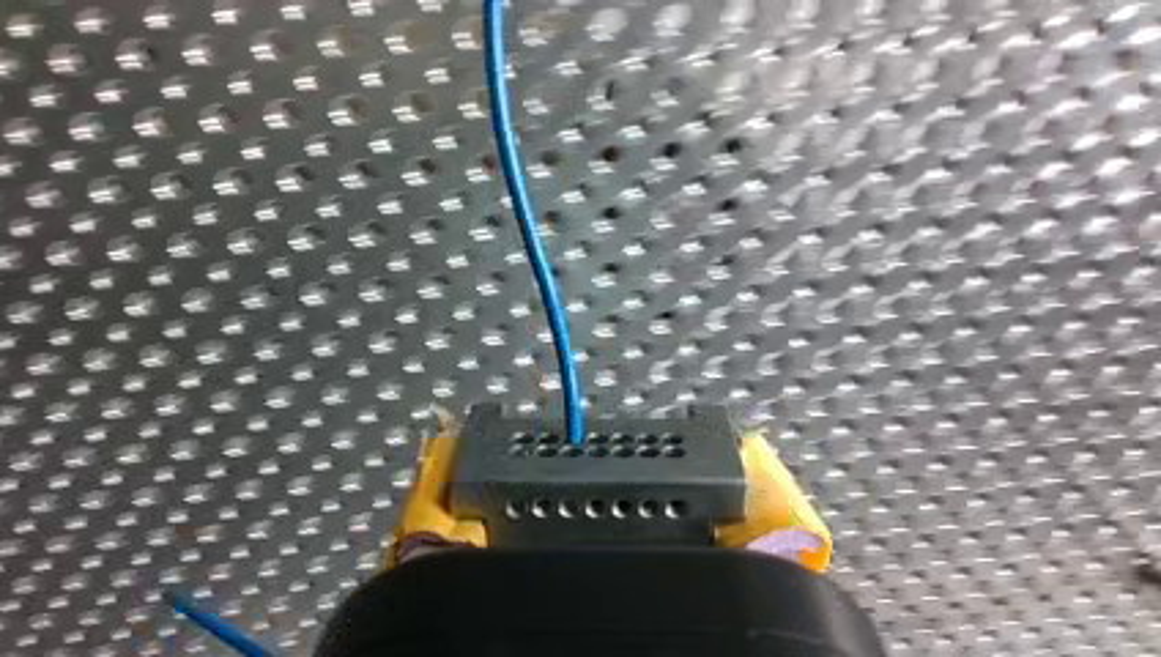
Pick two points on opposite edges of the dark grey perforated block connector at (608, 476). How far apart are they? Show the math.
Real span ≈ 4.0 cm
Edges: (455, 476), (743, 476)
Span in pixels = 743 - 455 = 288 px
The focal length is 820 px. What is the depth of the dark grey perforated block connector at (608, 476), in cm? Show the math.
Depth = focal length · real span / span in pixels = 820 · 4.0 / 288 = 11.4 cm
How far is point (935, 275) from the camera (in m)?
0.291
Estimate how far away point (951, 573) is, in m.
0.359
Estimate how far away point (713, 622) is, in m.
0.077
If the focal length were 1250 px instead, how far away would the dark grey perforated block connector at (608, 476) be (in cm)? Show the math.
Depth = focal length · real span / span in pixels = 1250 · 4.0 / 288 = 17.4 cm
